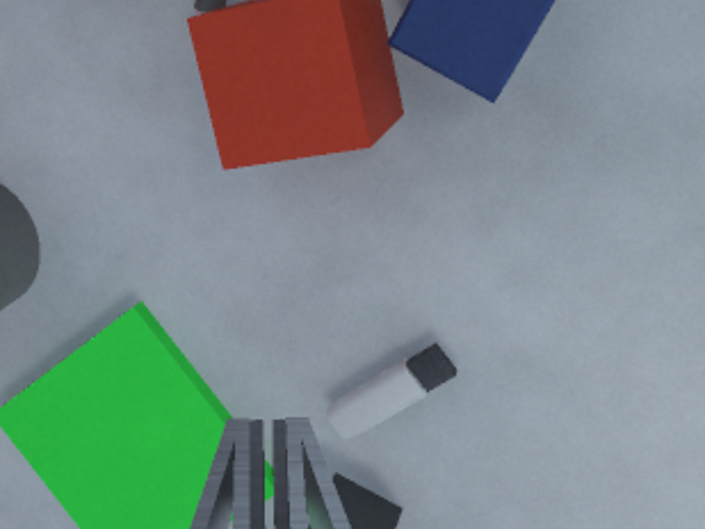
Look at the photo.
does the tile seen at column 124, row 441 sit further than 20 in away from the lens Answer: no
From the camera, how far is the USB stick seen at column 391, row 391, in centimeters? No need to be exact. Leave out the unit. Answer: 35
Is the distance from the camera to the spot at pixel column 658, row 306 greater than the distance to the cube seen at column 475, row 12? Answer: yes
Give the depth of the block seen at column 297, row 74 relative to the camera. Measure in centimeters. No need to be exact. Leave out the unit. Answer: 28
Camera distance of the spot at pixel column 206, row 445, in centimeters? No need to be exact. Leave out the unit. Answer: 38
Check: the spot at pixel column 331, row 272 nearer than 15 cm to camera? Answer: no
